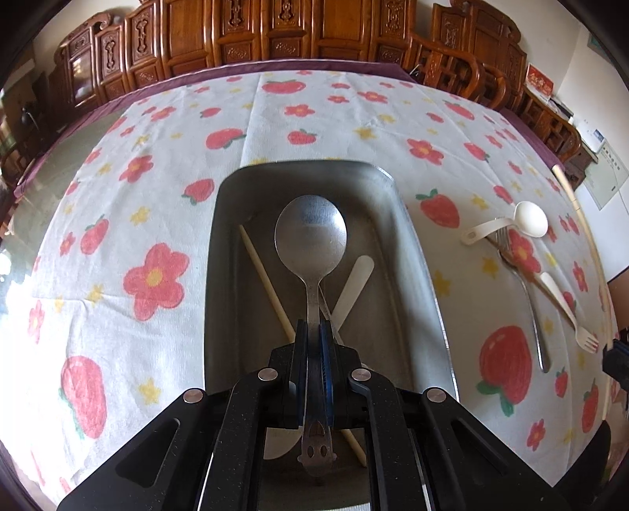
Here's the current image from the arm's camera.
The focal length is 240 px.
Question: How far into the scene is the point at [182, 142], counting from the camera?
Answer: 25.9 centimeters

Question: The point at [467, 264] or the point at [244, 393], farther from camera?
Answer: the point at [467, 264]

Question: Between the point at [507, 287] and the point at [189, 172], what's closest to the camera?
Answer: the point at [507, 287]

Question: Need to know if the point at [188, 119] is further from the camera than the point at [400, 257].
Answer: yes

